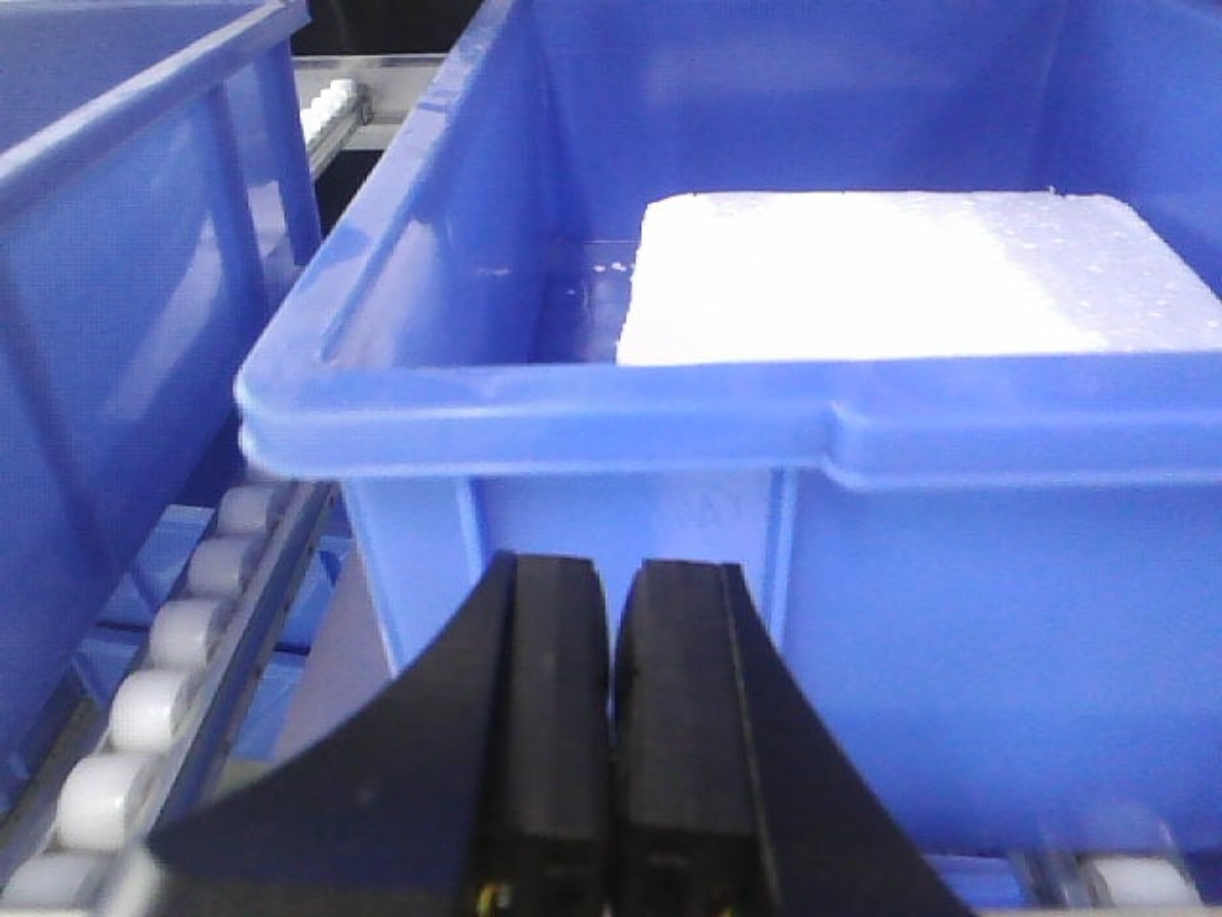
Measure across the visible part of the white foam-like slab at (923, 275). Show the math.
True size ≈ 24.4 cm
Edges: (633, 279), (1193, 272)
Apparent size = √((1193 − 633)² + (279 − 272)²) = 560 px
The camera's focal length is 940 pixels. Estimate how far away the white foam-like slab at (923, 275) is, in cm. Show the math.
Depth = focal length × true size / apparent size = 940 × 24.4 / 560 = 41.0 cm
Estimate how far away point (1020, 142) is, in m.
0.60
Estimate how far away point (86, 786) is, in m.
0.30
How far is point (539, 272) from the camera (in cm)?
54.8
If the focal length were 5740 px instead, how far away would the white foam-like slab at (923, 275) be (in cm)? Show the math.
Depth = focal length × true size / apparent size = 5740 × 24.4 / 560 = 250.1 cm
